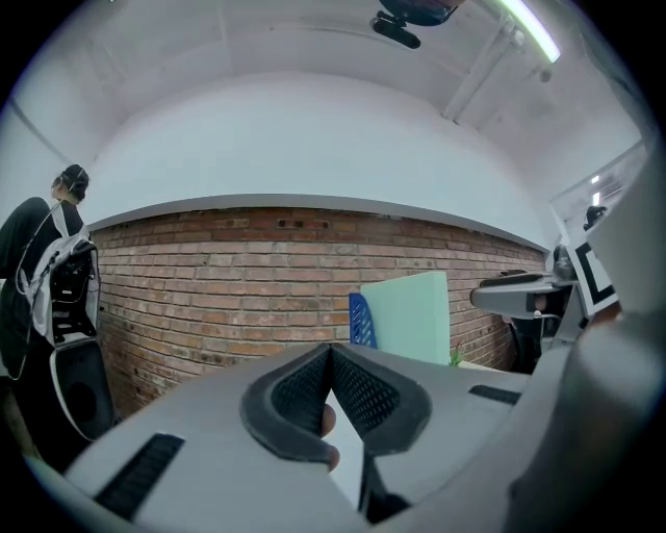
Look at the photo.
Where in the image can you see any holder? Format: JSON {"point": [360, 321]}
